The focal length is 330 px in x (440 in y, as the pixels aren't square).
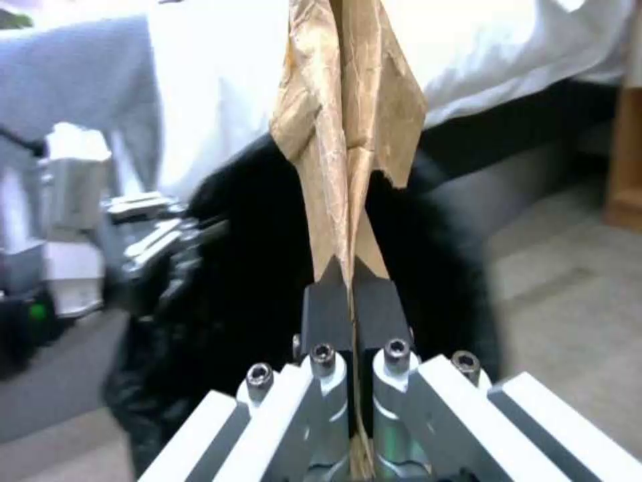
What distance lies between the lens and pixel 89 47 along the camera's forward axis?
0.48 m

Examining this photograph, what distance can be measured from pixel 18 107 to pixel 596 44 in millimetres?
1089

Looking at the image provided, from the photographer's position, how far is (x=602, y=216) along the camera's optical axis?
92.3cm

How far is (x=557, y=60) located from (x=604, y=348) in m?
0.47

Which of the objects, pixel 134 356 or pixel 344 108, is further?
pixel 134 356

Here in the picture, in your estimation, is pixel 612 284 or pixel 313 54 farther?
pixel 612 284

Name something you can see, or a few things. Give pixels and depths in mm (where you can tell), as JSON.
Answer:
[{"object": "bin", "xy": [268, 268]}, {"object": "paper bag", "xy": [348, 121], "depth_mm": 127}]

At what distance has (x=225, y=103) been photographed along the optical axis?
0.54 m

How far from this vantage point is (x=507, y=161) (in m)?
0.90

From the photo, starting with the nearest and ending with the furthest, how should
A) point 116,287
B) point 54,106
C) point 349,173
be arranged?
1. point 349,173
2. point 116,287
3. point 54,106

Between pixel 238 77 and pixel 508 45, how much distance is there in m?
0.55

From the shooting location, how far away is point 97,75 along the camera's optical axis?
481 millimetres

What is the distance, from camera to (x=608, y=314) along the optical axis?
2.096 feet

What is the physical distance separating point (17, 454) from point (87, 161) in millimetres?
699

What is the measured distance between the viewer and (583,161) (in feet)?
4.00

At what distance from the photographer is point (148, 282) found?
0.24 meters

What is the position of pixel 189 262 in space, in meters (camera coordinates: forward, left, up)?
(0.274, 0.109, -0.016)

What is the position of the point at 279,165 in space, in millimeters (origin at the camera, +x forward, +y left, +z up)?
(280, 35, 46)
